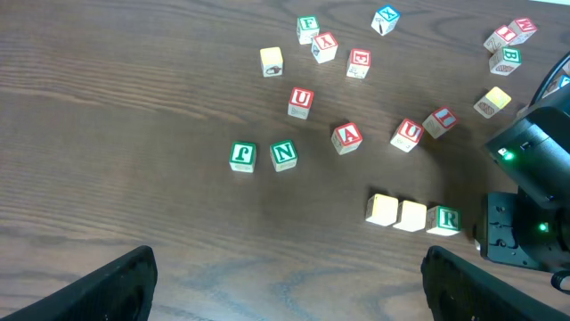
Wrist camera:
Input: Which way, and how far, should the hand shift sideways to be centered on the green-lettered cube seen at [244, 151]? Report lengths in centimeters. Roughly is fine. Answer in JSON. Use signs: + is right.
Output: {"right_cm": -5}
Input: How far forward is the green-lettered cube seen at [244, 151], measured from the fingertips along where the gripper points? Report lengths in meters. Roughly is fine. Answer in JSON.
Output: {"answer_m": 0.27}
